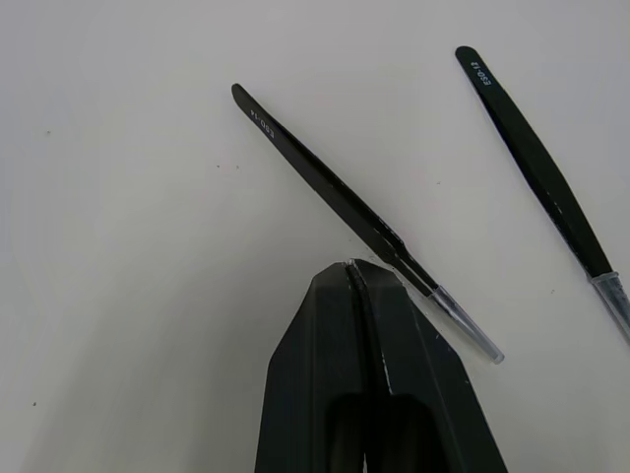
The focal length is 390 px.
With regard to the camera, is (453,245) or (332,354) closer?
(332,354)

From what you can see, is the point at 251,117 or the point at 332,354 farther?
the point at 251,117

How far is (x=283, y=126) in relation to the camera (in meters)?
0.12

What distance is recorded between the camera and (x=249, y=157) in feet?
0.38

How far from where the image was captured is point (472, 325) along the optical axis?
0.10m

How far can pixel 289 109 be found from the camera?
0.12 m

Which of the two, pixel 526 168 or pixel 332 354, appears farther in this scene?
pixel 526 168

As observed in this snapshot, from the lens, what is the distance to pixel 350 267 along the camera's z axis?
0.09m

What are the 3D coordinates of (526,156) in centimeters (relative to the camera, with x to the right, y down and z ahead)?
(6.5, -2.5, 11.9)

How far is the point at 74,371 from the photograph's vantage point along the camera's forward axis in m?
0.09

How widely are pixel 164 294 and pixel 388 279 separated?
57 millimetres

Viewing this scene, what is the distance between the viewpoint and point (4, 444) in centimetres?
8.3

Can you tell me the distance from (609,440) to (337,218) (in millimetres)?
82

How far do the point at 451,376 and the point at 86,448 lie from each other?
0.08 metres

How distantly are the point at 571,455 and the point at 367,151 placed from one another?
9.1 centimetres

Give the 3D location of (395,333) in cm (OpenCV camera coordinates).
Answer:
(1.3, 1.6, 6.5)

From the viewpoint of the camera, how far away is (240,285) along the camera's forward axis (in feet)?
0.33

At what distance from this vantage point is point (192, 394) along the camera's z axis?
0.288ft

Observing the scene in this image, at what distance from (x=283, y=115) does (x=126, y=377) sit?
8.5 cm

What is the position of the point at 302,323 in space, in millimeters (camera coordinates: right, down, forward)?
(-2, 16, 69)

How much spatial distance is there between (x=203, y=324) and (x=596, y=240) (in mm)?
109
